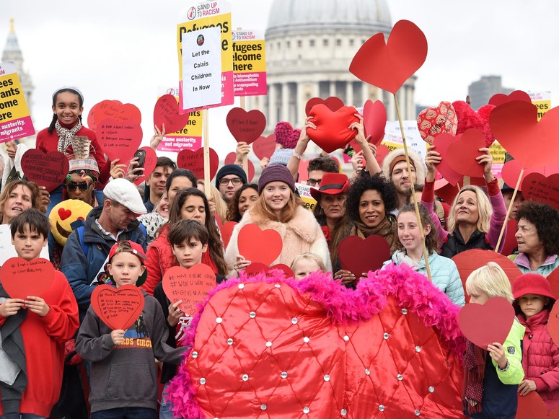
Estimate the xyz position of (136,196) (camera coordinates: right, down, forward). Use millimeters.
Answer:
(-873, -79, 6544)

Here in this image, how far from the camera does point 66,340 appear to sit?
6.11 meters

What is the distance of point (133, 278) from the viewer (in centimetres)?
596

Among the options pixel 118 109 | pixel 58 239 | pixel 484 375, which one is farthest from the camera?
pixel 118 109

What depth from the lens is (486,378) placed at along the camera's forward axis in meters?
5.54

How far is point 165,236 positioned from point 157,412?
3.52ft

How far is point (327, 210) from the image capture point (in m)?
7.38

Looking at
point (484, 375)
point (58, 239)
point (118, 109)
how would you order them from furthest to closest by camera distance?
1. point (118, 109)
2. point (58, 239)
3. point (484, 375)

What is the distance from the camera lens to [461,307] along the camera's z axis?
5.60m

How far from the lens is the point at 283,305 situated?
572 centimetres

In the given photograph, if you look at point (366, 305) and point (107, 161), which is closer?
point (366, 305)

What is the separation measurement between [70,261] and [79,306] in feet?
0.91

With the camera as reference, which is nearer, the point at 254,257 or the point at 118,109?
the point at 254,257

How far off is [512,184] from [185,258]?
9.60ft

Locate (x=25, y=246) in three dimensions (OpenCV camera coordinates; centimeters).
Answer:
(-143, 21, 605)

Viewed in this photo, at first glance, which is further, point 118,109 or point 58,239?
point 118,109

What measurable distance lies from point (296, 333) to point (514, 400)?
1182 millimetres

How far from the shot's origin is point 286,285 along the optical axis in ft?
18.9

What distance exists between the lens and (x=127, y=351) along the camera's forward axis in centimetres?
583

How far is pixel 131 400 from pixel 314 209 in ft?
8.85

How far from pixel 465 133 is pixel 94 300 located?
9.07 feet

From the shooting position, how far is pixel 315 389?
558cm

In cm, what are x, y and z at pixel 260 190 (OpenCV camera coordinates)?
(-12, -13, 694)
